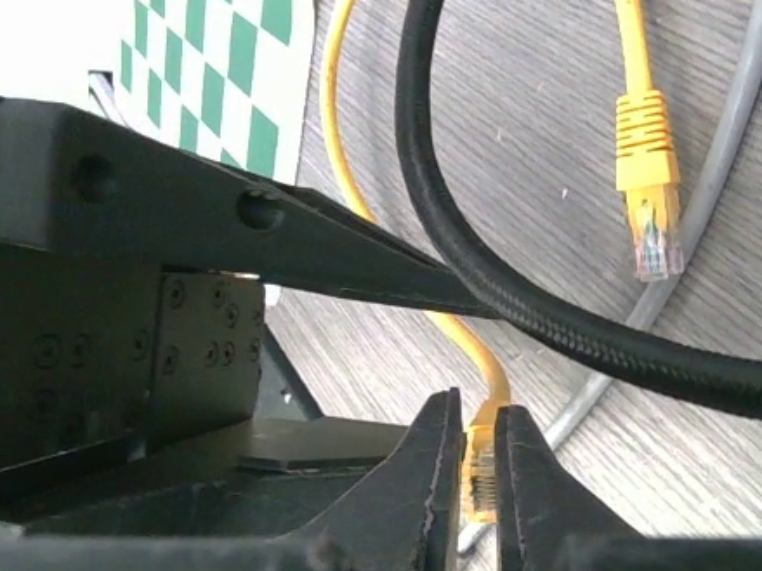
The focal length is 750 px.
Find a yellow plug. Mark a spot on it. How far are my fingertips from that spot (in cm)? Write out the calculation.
Where the fingertips would meet: at (479, 415), depth: about 14.9 cm
Yellow plug: at (646, 170), depth: about 17.6 cm
Forward = object depth - fingertip depth = 17.6 - 14.9 = 2.7 cm
Right of the fingertips: about 3.8 cm
Down from the fingertips: about -5.4 cm
Straight-line distance = sqrt(forward^2 + right^2 + down^2) = sqrt(2.7^2 + 3.8^2 + (-5.4)^2) = 7.1 cm
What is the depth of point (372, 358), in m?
0.32
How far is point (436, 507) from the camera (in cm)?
8.9
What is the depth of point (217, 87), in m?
0.42
